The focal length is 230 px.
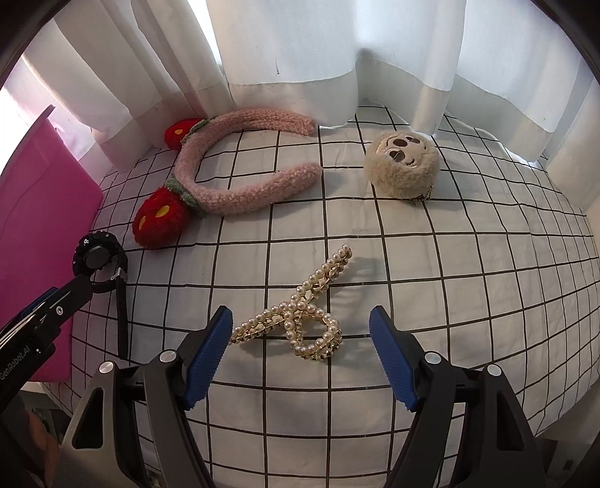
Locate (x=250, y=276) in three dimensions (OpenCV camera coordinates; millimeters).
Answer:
(-40, 17, 178)

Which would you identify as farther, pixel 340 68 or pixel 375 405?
pixel 340 68

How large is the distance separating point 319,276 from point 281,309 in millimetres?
32

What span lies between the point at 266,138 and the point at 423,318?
0.792ft

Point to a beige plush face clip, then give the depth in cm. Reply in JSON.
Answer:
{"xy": [404, 166], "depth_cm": 15.7}

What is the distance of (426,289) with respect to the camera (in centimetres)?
15.8

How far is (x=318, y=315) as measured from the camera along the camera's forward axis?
133mm

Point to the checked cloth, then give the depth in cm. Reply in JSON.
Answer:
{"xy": [469, 301], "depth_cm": 14.8}

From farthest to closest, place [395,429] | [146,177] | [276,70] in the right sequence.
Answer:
[146,177] > [276,70] > [395,429]

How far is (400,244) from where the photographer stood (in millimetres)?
174

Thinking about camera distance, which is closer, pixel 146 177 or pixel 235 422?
pixel 235 422

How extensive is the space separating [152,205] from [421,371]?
22.7cm

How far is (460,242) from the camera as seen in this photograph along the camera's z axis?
16.7cm

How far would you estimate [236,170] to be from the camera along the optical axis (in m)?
0.224

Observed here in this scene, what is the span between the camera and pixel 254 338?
16.0cm

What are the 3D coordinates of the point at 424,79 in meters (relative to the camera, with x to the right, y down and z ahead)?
(0.124, -0.178, 0.156)

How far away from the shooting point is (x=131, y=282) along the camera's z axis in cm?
18.9

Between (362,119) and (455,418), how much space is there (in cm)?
31.8

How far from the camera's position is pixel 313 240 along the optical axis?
185 millimetres
